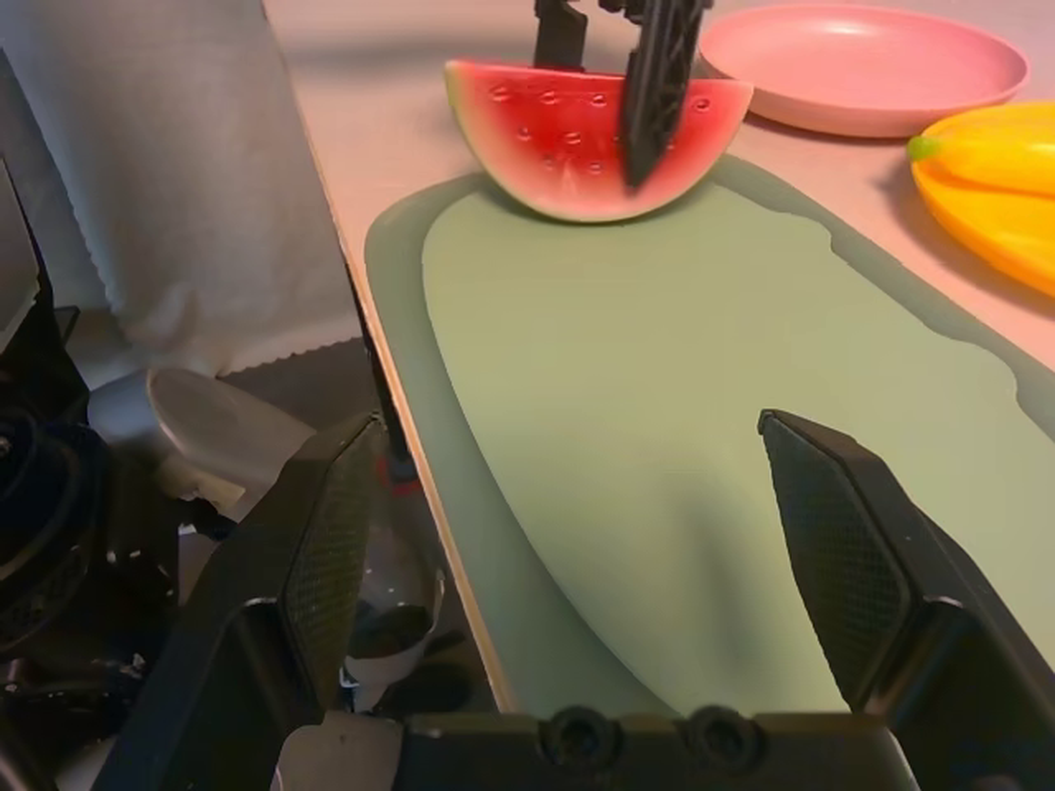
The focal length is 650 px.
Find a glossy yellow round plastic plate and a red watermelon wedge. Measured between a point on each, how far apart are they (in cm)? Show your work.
Glossy yellow round plastic plate: at (1001, 223), depth ≈ 30.0 cm
Red watermelon wedge: at (539, 127), depth ≈ 29.7 cm
Gap in the image plane ≈ 22.0 cm
Depth gap = 30.0 - 29.7 = 0.3 cm
Distance = √(gap in the image plane² + depth gap²) = √(22.0² + 0.3²) = 22.0 cm
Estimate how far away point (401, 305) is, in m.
0.284
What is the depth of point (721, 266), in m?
0.296
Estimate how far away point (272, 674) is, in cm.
8.1
